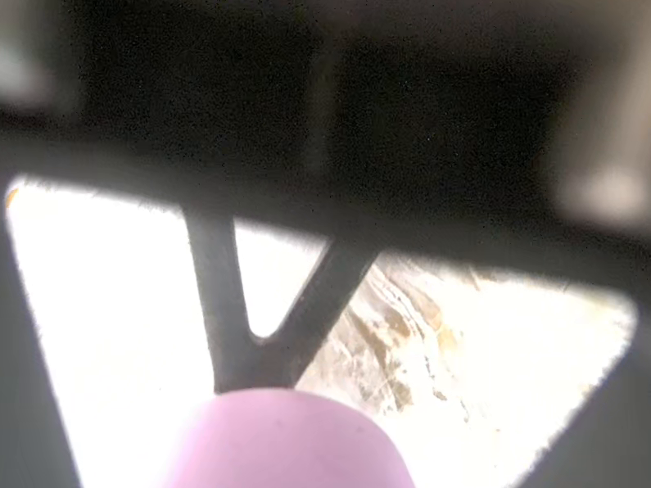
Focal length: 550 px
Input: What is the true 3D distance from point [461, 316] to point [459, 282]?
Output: approx. 1.8 centimetres
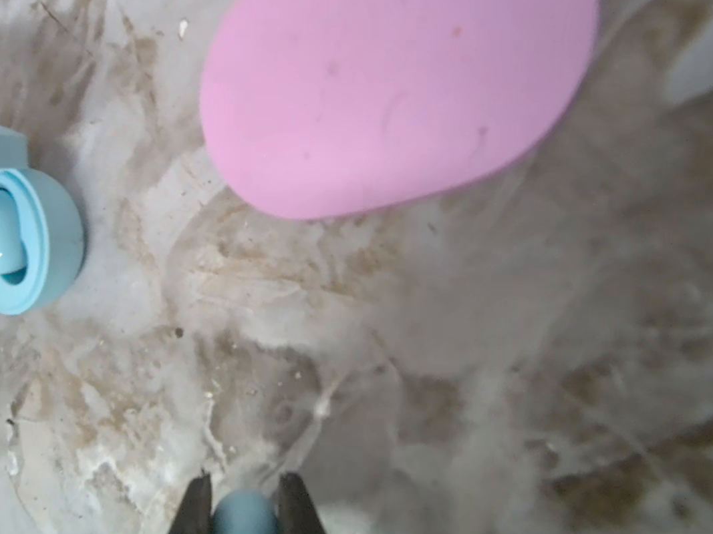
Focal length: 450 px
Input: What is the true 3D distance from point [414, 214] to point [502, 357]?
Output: approx. 3.0 centimetres
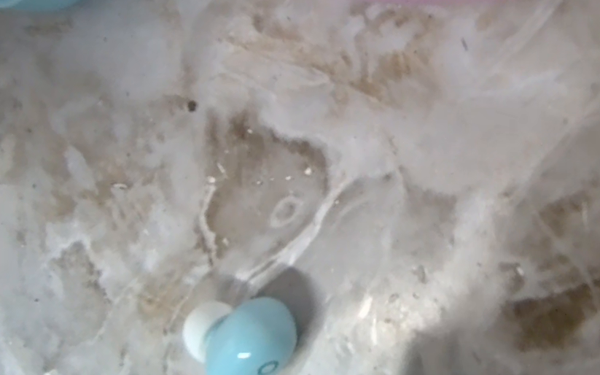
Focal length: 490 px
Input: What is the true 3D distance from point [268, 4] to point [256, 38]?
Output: approx. 0.8 centimetres
